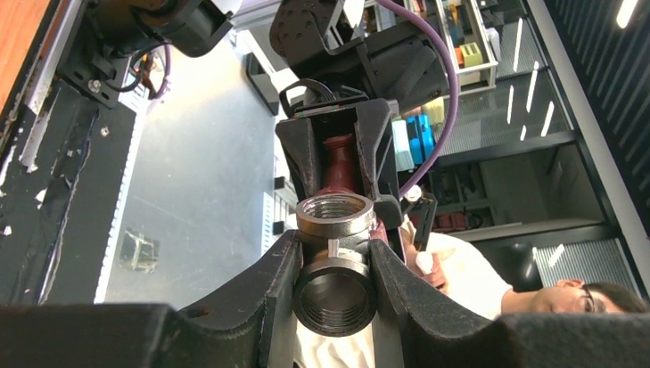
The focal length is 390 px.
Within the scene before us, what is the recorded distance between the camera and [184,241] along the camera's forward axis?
21.45 inches

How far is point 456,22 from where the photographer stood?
439.0cm

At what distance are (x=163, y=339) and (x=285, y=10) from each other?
1.181 feet

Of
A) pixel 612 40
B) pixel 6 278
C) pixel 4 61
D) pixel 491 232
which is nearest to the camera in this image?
pixel 6 278

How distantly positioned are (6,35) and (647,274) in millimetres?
4219

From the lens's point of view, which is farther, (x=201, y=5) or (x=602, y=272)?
(x=602, y=272)

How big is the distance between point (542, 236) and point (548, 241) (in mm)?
71

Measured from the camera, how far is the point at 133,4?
0.422 metres

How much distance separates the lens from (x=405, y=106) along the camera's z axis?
0.327 m

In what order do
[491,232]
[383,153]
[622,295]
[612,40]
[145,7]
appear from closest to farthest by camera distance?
1. [383,153]
2. [145,7]
3. [622,295]
4. [612,40]
5. [491,232]

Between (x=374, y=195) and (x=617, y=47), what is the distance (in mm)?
4186

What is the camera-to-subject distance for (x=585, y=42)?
147.73 inches

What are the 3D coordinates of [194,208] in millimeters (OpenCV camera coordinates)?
(-196, 36, 584)

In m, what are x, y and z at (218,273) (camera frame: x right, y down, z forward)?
(-0.168, 0.142, 0.608)

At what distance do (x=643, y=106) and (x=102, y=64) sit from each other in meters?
3.947

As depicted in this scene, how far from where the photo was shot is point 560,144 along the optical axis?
3.928 meters

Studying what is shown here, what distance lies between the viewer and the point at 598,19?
346.8 cm

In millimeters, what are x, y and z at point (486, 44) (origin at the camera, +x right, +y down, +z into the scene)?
(1742, -1509, 4086)

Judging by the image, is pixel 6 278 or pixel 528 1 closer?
pixel 6 278

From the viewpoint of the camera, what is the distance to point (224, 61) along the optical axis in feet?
2.491

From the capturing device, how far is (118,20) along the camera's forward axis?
0.440 meters

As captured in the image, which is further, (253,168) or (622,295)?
(622,295)

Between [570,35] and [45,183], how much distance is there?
192.27 inches
